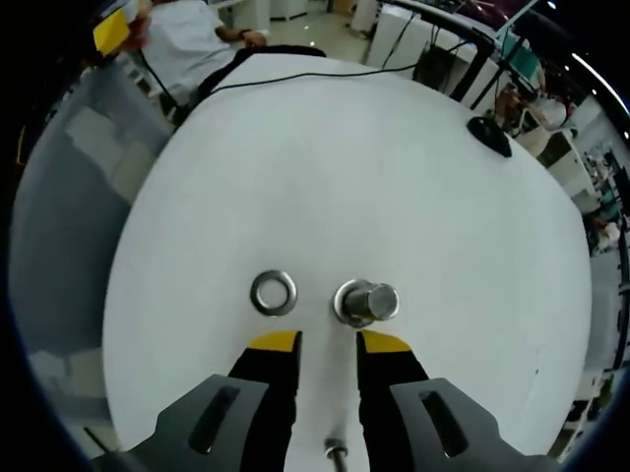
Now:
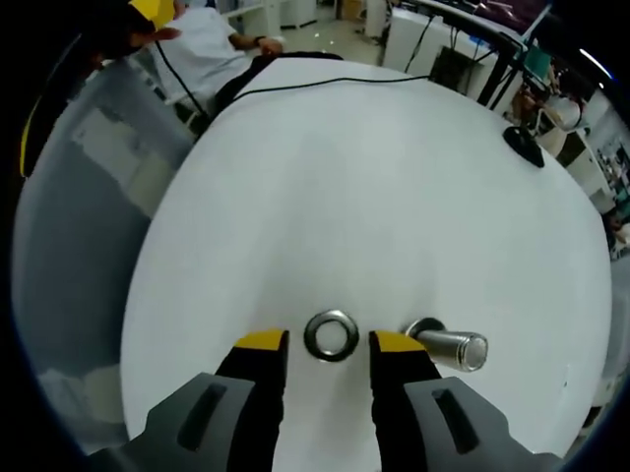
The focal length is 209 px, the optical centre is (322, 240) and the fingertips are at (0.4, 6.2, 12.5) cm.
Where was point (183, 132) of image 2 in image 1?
[163, 123]
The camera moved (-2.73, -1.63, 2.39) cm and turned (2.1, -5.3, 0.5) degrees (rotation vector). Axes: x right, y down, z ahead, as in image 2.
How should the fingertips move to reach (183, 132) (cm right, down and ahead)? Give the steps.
Match in image 1: (163, 123)
Lens distortion: too large to triangulate
Estimated depth ≈ 18.1 cm
Right of the camera ≈ -16.2 cm
Down from the camera ≈ -12.7 cm
Offset = (right, down, depth) - fingertips = (-16.2, -12.7, 18.1) - (0.4, 6.2, 12.5) = (-16.6, -18.9, 5.6) cm
Would closing now pinch that exact spot? no
